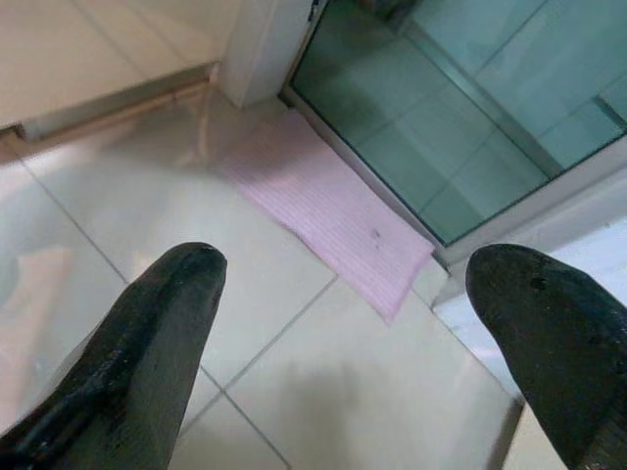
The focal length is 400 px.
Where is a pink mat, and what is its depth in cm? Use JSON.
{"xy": [328, 211], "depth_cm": 98.4}
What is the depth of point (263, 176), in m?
0.94
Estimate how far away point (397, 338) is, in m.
0.92
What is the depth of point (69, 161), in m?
0.79
